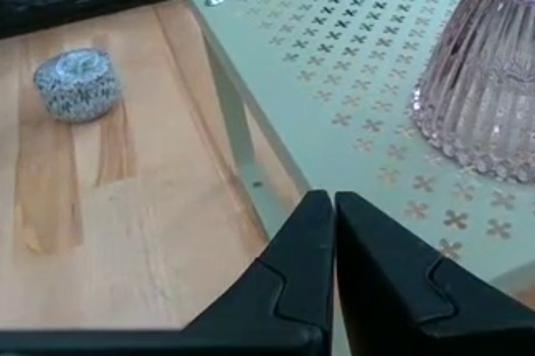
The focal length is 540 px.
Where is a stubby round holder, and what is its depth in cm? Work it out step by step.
Position in the image: (75, 79)
Opposite edges: (43, 100), (112, 72)
Apparent span = √((112 - 43)² + (100 - 72)²) = 74 px
True span ≈ 5.7 cm
Depth = focal length × true span / apparent span = 540 × 5.7 / 74 = 41.6 cm
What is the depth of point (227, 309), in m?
0.062
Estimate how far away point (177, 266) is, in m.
0.314
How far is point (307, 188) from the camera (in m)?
0.166
